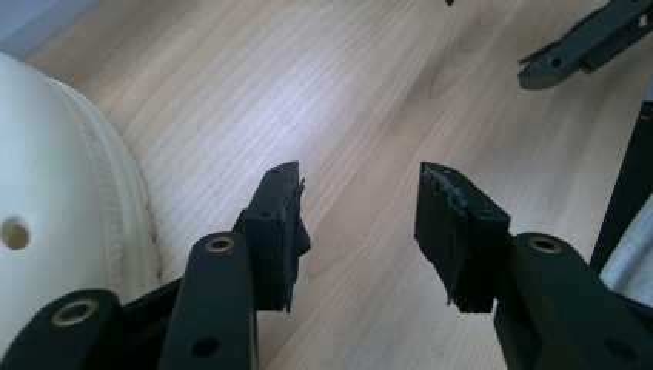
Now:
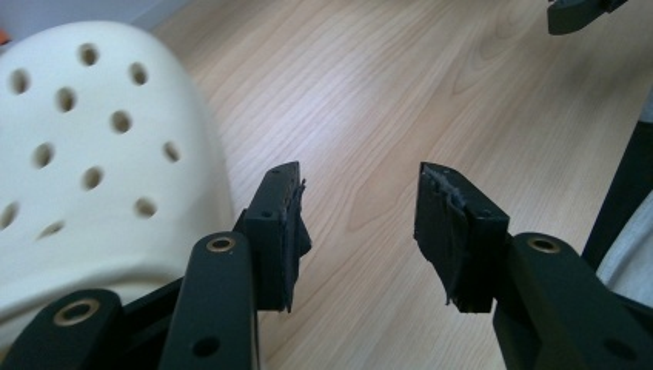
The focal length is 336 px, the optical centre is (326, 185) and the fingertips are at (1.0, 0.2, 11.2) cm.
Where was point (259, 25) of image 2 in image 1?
[191, 26]
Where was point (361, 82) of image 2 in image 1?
[319, 88]
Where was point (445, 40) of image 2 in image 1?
[419, 32]
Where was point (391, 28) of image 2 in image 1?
[354, 21]
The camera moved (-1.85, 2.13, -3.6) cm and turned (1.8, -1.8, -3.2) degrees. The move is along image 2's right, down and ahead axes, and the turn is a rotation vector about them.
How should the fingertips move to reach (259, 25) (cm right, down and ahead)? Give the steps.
In image 1: (191, 26)
Lens distortion: small
Without the rotation = (191, 26) rotated by (-1.8, 1.8, 3.2) degrees = (213, 34)
Disparity in x = 213 - 259 = -46 px
Pixels from centre = 213 - 326 = -113 px
Depth = (focal length · move right - pixels from centre · move ahead) / disparity = (336 · (-1.85) - (-113) · (-3.6)) / (-46) = (-621.6 - 406.8) / (-46) = -1028.4 / (-46) = 22.4 cm
Right of the camera = (x - centre x) · depth / focal length = (259 - 326) · 22.4 / 336 = -4.5 cm
Down from the camera = (y - centre y) · depth / focal length = (25 - 185) · 22.4 / 336 = -10.7 cm
From the fingertips = (right, down, depth) - fingertips = (-4.5, -10.7, 22.4) - (1.0, 0.2, 11.2) = (-5.5, -10.9, 11.2) cm
Between the fingers? no
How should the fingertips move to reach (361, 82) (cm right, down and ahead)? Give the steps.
In image 1: (319, 88)
Lens distortion: small
Without the rotation = (319, 88) rotated by (-1.8, 1.8, 3.2) degrees = (335, 99)
Disparity in x = 335 - 361 = -26 px
Pixels from centre = 335 - 326 = 9 px
Depth = (focal length · move right - pixels from centre · move ahead) / disparity = (336 · (-1.85) - 9 · (-3.6)) / (-26) = (-621.6 - (-32.4)) / (-26) = -589.2 / (-26) = 22.7 cm
Right of the camera = (x - centre x) · depth / focal length = (361 - 326) · 22.7 / 336 = 2.4 cm
Down from the camera = (y - centre y) · depth / focal length = (82 - 185) · 22.7 / 336 = -7.0 cm
From the fingertips = (right, down, depth) - fingertips = (2.4, -7.0, 22.7) - (1.0, 0.2, 11.2) = (1.4, -7.2, 11.5) cm
Between the fingers? no
